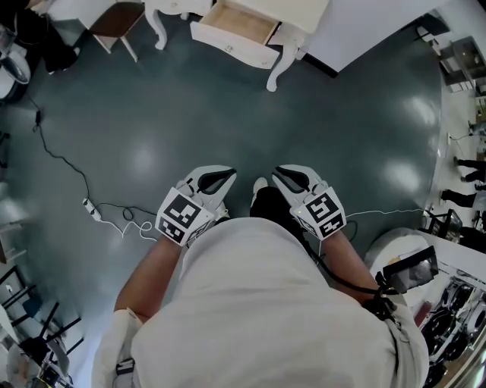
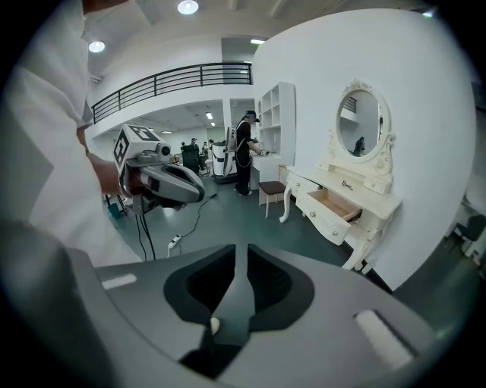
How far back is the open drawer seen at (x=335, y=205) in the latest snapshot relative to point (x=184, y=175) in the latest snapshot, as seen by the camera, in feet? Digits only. 1.8
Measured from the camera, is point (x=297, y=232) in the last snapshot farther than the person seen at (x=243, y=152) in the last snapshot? nope
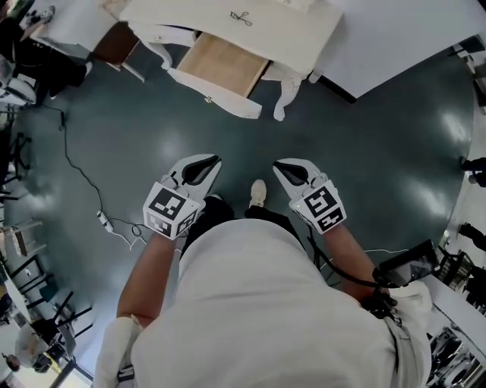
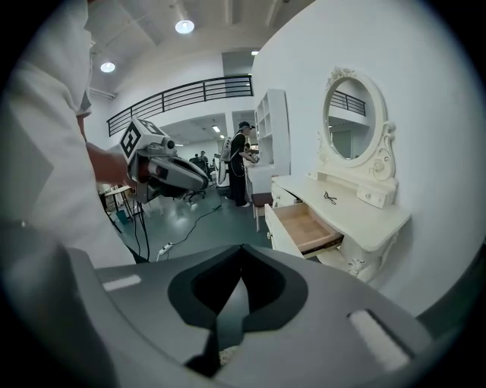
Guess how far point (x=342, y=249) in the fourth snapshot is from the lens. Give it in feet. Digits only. 1.3
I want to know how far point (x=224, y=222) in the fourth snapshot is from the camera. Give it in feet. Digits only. 6.3
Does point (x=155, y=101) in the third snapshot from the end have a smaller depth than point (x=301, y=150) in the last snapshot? nope
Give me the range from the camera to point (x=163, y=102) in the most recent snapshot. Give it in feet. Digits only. 10.4
